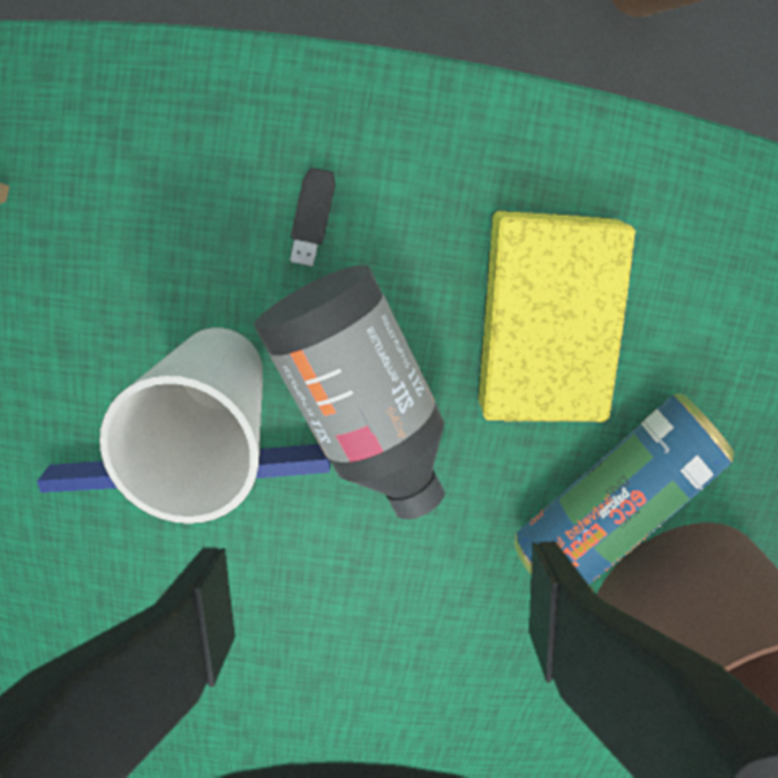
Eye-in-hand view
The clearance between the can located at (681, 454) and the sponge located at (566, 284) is 2.3 centimetres.
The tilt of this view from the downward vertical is 22°.
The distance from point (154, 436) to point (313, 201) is 14.2 centimetres.
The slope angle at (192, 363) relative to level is 84°.
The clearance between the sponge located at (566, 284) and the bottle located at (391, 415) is 2.2 centimetres.
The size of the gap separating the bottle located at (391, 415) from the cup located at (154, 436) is 1.2 centimetres.
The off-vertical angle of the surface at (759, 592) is 1°.
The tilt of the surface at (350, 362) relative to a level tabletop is 14°.
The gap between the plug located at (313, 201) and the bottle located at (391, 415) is 0.9 centimetres.
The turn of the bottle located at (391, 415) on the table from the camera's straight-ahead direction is 20°.
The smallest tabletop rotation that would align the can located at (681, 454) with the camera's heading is 49°.
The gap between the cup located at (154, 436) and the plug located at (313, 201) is 5.0 centimetres.
